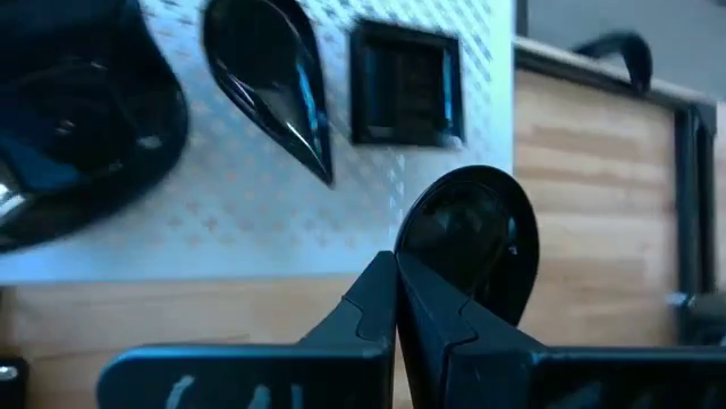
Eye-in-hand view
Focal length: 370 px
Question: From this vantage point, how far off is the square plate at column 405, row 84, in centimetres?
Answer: I'd estimate 21.3 centimetres.

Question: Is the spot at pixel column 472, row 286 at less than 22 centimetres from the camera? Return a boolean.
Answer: true

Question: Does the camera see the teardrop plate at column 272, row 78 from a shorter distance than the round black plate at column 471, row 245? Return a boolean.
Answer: false

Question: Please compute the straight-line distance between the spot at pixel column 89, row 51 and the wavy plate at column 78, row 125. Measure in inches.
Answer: Around 1.3 inches, point to point.

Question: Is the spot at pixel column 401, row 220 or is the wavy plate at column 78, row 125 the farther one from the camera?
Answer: The more distant is the spot at pixel column 401, row 220.

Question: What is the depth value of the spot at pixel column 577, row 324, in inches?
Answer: 19.7 inches, roughly.

